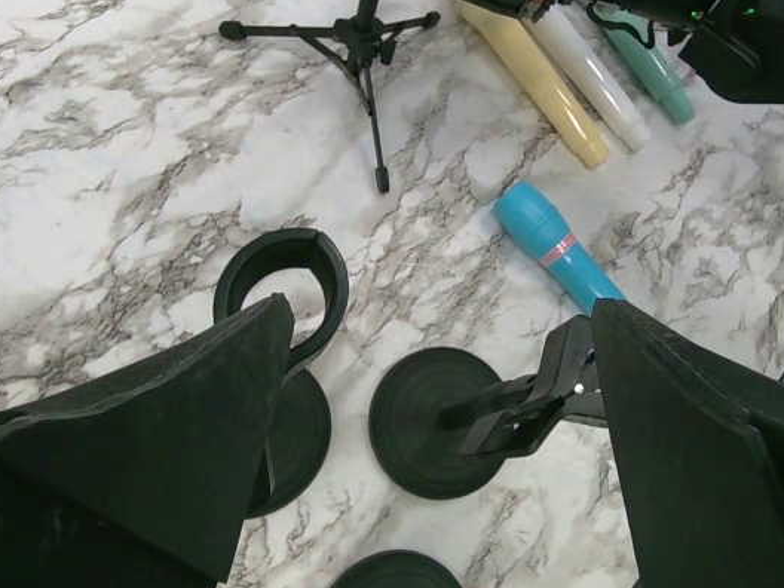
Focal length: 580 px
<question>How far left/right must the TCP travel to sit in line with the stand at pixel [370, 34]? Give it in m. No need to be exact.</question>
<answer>Left by 0.07 m.</answer>
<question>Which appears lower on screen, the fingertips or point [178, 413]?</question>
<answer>Point [178, 413].</answer>
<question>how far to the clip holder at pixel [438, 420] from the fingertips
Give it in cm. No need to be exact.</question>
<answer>Approximately 30 cm.</answer>
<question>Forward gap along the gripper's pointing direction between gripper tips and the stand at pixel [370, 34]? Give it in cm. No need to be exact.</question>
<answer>Approximately 34 cm.</answer>
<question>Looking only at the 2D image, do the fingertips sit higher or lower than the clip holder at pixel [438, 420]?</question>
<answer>Higher.</answer>
